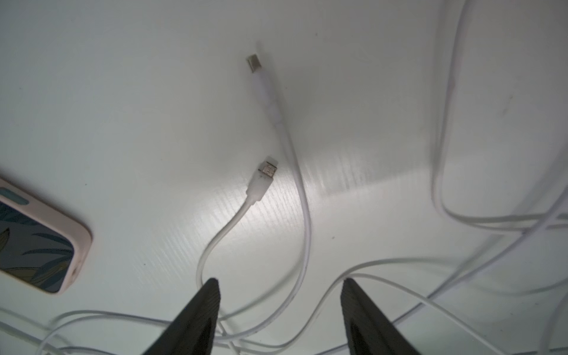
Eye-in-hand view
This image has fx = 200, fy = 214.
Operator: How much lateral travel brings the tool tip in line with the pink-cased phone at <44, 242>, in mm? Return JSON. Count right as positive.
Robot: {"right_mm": -172}
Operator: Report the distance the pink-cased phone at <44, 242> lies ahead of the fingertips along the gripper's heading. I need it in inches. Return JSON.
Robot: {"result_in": 2}
